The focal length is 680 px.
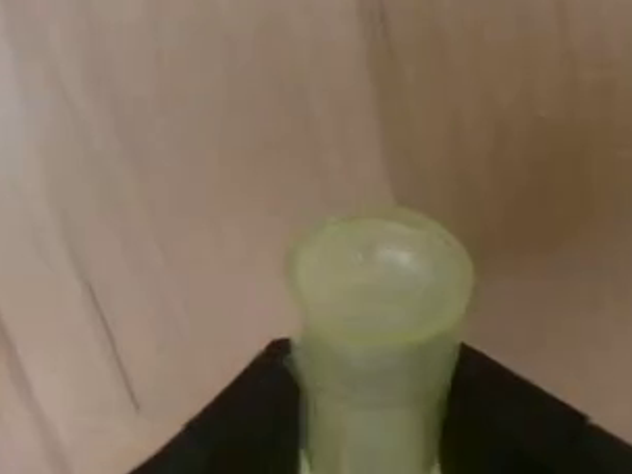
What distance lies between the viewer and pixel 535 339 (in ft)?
0.408

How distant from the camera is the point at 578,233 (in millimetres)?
115

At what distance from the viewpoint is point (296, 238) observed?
128 millimetres

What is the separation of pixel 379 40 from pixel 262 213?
3.8 cm

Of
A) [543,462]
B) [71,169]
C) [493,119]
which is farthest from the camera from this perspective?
[71,169]

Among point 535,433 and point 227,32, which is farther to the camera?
point 227,32

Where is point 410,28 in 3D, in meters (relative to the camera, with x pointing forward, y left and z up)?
(0.109, -0.015, 0.033)

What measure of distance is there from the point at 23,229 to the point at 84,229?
0.048 ft

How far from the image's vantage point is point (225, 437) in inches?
2.85

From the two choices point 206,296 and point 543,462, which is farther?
point 206,296

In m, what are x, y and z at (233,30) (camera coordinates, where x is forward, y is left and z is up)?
(0.116, 0.014, 0.035)

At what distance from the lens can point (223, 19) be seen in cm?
11.6

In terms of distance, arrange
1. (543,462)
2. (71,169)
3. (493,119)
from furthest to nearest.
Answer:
(71,169), (493,119), (543,462)

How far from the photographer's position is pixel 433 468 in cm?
10.3

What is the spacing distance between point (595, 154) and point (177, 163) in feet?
0.240

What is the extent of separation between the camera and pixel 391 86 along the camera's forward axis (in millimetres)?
113

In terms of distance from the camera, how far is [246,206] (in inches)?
5.06

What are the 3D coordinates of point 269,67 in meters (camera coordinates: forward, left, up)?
(0.117, 0.008, 0.029)

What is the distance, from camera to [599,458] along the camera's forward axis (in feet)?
0.225

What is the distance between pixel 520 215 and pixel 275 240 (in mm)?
45

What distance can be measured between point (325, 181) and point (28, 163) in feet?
0.202
